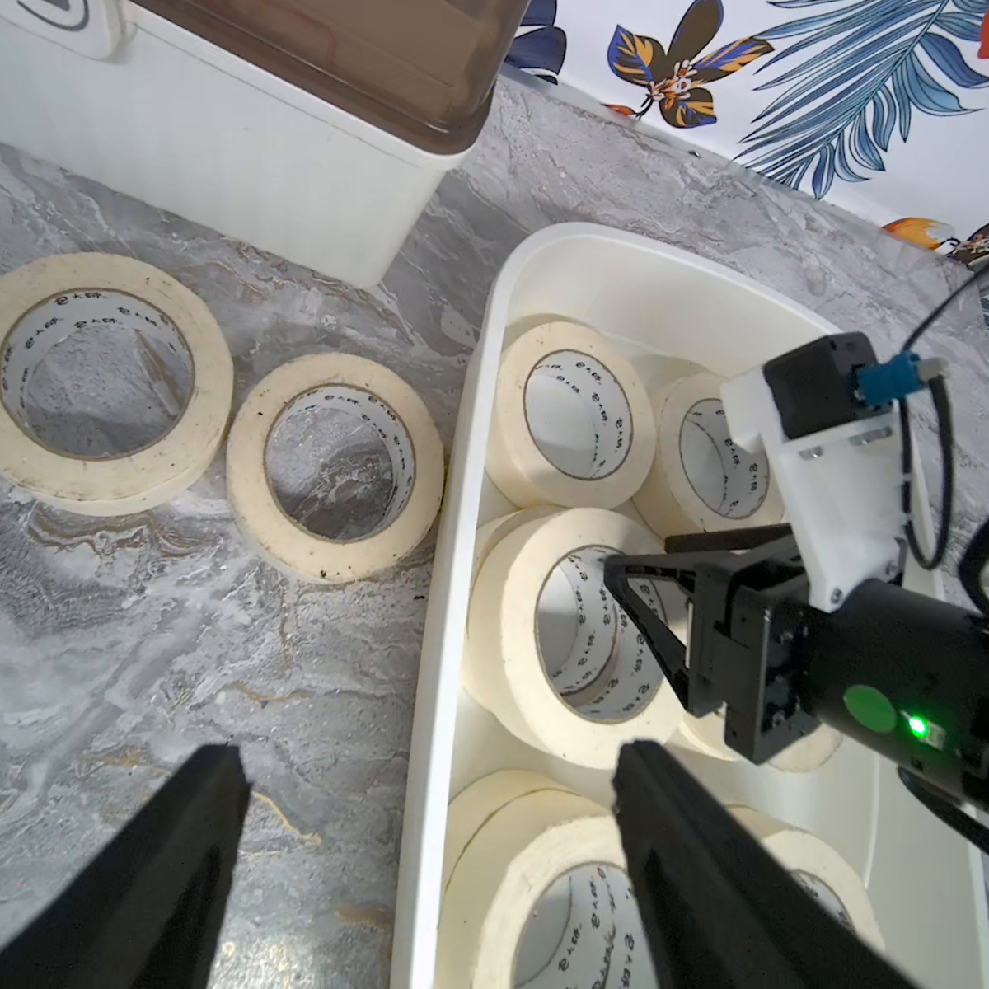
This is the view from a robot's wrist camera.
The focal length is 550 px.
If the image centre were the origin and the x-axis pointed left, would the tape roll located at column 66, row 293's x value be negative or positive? positive
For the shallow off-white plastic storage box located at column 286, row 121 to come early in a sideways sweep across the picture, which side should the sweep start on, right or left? left
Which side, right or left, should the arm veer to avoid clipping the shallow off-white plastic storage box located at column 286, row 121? right
